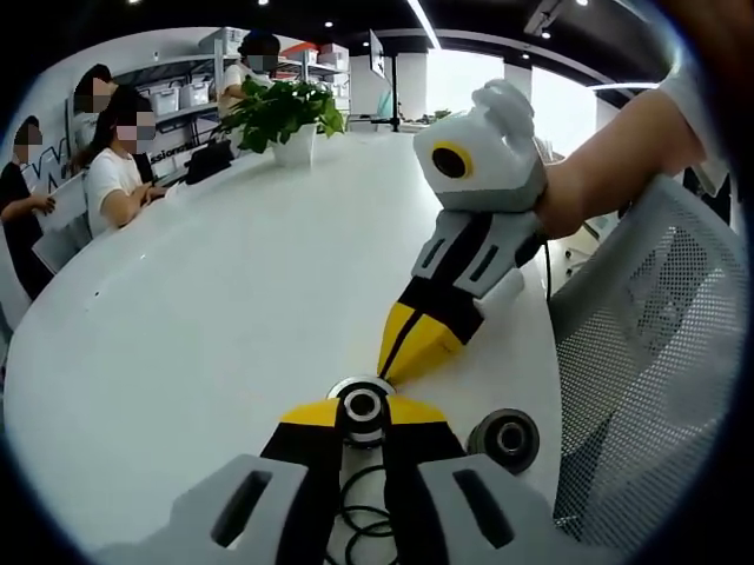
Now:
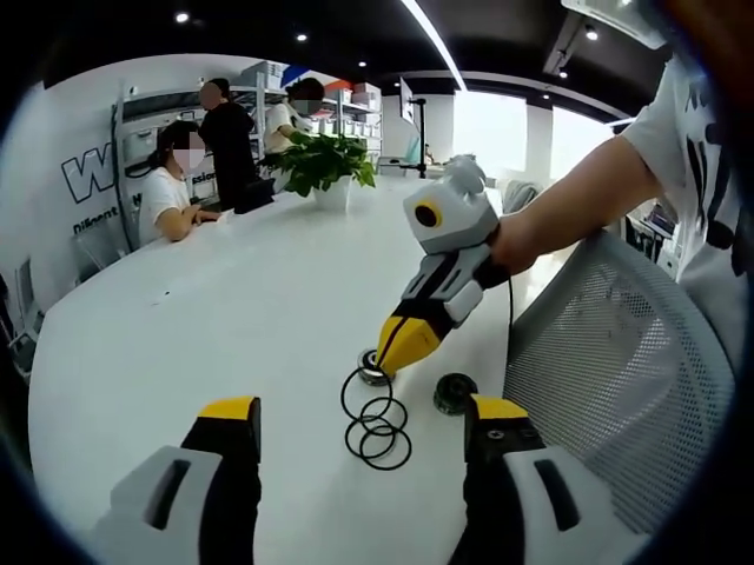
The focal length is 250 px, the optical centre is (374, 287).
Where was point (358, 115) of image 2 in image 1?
[325, 76]
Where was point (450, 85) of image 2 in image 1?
[423, 43]
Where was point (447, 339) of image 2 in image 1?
[470, 343]
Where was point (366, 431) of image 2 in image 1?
[355, 531]
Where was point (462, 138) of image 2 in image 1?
[435, 96]
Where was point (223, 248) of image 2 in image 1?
[164, 226]
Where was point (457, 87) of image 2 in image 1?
[431, 46]
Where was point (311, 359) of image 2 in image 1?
[251, 393]
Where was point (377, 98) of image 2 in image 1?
[345, 58]
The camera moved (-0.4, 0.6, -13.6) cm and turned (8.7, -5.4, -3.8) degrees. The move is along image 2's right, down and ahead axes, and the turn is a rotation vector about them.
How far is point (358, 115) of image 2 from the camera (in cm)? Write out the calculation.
In image 1: (325, 76)
Lens distortion: too large to triangulate
Depth ~ 360.6 cm
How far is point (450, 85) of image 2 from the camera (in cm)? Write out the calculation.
In image 1: (423, 43)
Lens distortion: too large to triangulate
Depth ~ 364.9 cm
